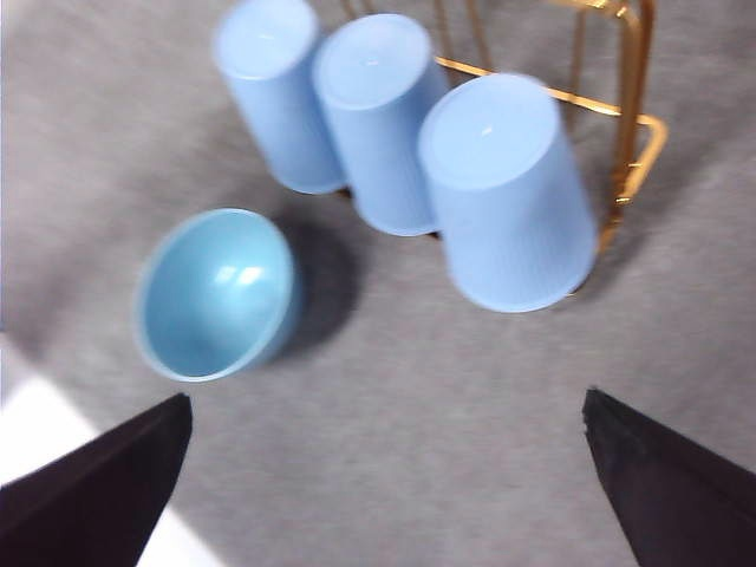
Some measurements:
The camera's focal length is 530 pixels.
<question>Tell the distance of the fingers tips to the bowl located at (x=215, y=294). Use cm.</question>
<answer>31.5 cm</answer>
